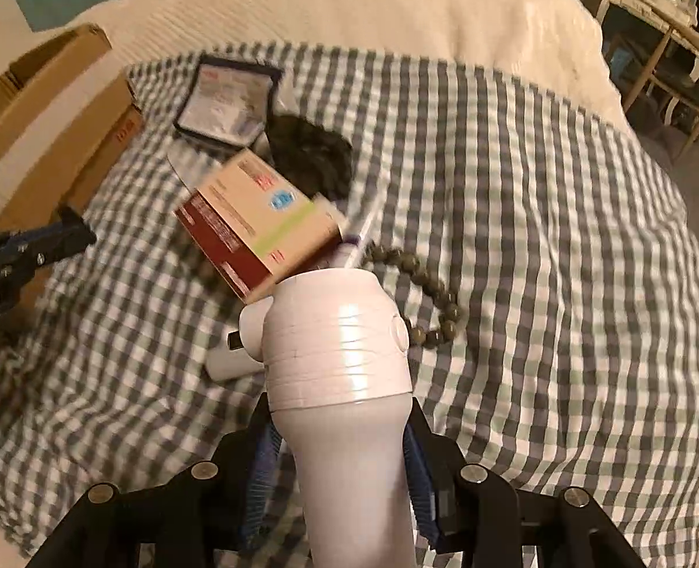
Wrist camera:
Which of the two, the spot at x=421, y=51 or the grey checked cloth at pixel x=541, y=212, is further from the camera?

The spot at x=421, y=51

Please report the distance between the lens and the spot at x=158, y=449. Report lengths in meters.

Approximately 0.172 meters

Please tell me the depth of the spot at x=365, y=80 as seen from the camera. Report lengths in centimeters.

Approximately 29.4 centimeters

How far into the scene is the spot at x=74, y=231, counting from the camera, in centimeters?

Approximately 14.5 centimeters

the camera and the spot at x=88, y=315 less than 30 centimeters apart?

Yes

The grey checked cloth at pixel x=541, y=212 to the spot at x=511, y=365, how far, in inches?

Approximately 4.5 inches

